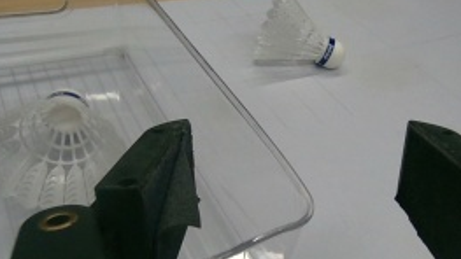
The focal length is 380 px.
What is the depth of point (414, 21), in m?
0.464
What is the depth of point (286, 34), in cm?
31.3
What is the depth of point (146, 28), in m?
0.254
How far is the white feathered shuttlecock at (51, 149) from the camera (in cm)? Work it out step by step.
Physical span ~ 6.7 cm
Edges: (7, 197), (90, 109)
Span in the image = sqrt((90 - 7)**2 + (197 - 109)**2) = 121 px
Distance = focal length * physical span / span in the image = 380 * 6.7 / 121 = 21.0 cm
